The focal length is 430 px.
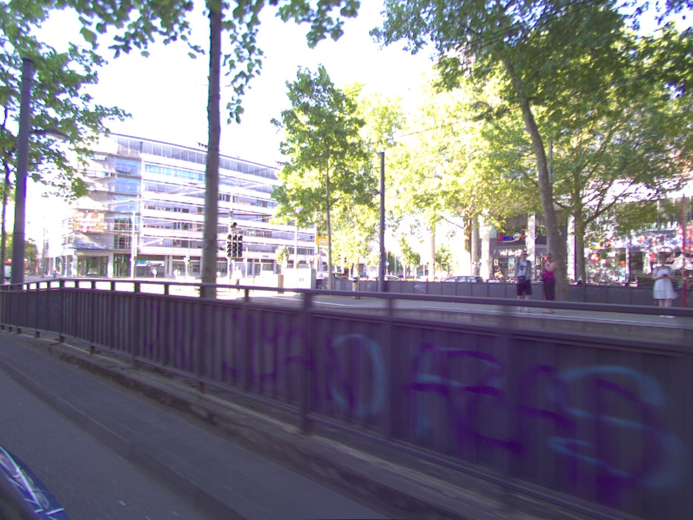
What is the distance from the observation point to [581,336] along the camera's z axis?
10.2m

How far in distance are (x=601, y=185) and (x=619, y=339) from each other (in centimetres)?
2355

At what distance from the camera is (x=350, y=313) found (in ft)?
52.3

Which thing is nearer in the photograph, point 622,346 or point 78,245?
point 622,346

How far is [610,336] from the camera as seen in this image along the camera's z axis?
9980 mm

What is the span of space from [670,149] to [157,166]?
78.5 meters

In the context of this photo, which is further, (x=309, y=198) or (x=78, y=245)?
(x=78, y=245)

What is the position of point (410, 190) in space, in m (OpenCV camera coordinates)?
(5.05, -5.32, 33.83)

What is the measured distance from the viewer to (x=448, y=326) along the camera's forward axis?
39.9 ft

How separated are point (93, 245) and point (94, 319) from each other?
263 feet

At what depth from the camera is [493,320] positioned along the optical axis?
39.3 ft

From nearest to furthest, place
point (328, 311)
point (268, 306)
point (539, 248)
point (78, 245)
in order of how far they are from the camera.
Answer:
point (328, 311), point (268, 306), point (539, 248), point (78, 245)

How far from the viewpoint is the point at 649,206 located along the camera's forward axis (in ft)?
109

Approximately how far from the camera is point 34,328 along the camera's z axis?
7.88 metres

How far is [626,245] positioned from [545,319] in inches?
1944

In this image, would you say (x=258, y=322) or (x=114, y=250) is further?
(x=114, y=250)

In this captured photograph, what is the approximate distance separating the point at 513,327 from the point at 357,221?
2935 centimetres

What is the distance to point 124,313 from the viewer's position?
502 centimetres

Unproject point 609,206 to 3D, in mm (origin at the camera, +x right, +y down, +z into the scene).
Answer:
(19012, -3706, 30456)

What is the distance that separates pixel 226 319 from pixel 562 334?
950 cm

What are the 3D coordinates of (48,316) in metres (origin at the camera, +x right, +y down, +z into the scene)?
(-4.90, 0.91, 7.32)

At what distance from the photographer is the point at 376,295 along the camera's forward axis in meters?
21.0

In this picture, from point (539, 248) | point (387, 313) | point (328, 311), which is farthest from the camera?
point (539, 248)
